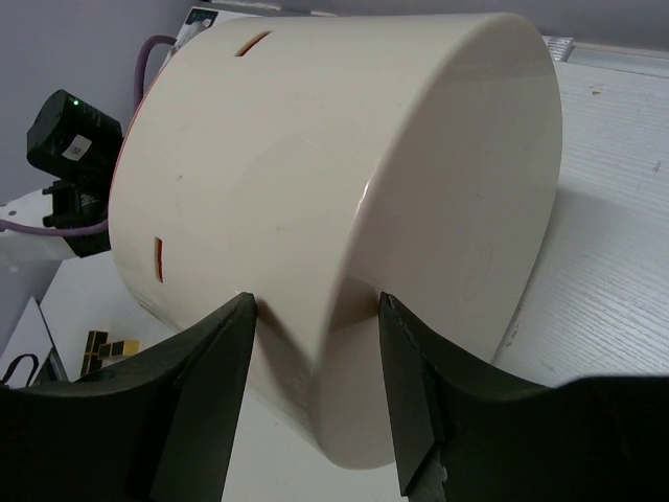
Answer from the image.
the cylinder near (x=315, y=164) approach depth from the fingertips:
0.03m
